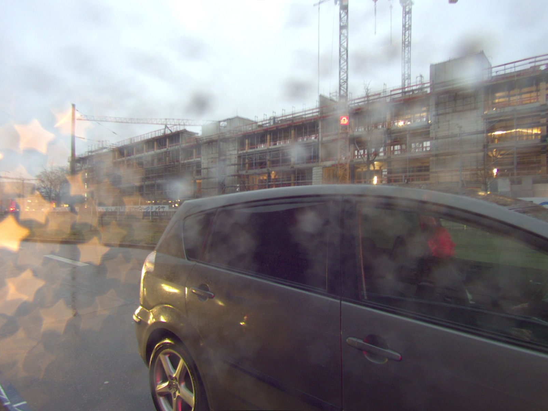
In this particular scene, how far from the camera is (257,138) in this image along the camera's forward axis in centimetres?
6539

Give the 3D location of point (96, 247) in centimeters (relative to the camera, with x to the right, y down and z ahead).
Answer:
(-687, 156, 1299)

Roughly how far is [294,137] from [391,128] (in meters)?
47.7

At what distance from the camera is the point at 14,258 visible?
404 inches

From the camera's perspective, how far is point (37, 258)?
1021 centimetres

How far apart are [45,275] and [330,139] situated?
48.2m

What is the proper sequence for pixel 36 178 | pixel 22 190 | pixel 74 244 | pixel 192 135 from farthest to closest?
pixel 192 135
pixel 22 190
pixel 36 178
pixel 74 244

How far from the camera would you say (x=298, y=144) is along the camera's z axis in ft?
184

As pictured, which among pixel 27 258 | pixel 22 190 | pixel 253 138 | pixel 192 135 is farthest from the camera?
pixel 192 135

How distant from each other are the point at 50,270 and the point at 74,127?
2257 centimetres

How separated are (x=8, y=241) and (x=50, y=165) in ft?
55.3

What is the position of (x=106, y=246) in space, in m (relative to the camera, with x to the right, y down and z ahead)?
(-6.50, 1.54, 13.01)

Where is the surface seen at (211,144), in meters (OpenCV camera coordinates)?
(-13.02, -12.30, 70.38)

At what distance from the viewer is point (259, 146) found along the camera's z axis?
6198 cm

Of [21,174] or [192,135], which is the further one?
[192,135]

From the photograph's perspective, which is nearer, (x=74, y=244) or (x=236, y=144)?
(x=74, y=244)

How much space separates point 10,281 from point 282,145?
53135 mm

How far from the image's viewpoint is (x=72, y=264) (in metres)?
8.87

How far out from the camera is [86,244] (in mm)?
13565

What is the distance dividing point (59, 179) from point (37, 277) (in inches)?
1059

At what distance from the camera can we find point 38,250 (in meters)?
12.1

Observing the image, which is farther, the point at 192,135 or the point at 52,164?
the point at 192,135

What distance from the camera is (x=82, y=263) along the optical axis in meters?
8.92
